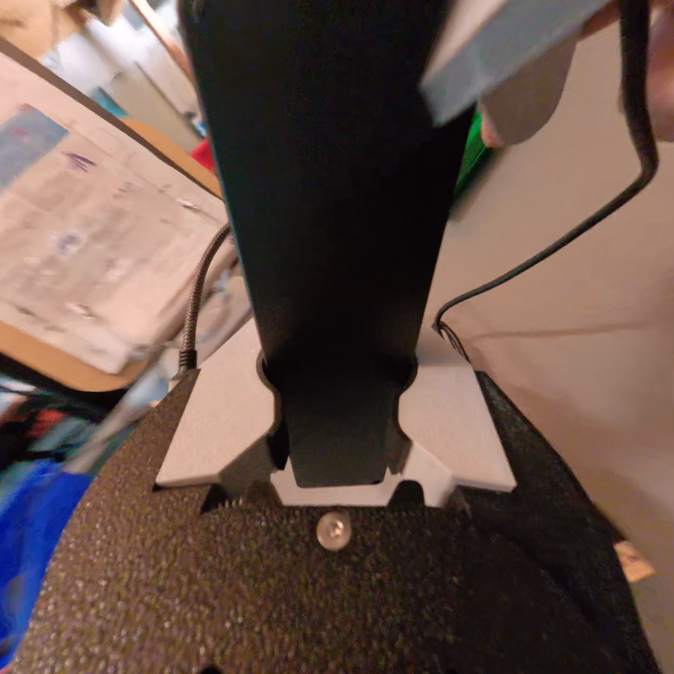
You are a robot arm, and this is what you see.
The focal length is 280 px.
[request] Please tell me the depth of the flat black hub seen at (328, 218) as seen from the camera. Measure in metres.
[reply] 0.059m
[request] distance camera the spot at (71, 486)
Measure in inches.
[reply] 12.3in
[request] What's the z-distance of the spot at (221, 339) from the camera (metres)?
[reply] 0.477m
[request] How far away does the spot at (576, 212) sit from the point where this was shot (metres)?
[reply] 0.254m
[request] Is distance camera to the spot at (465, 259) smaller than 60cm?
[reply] yes
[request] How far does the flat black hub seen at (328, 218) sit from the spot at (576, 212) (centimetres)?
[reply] 30.5cm
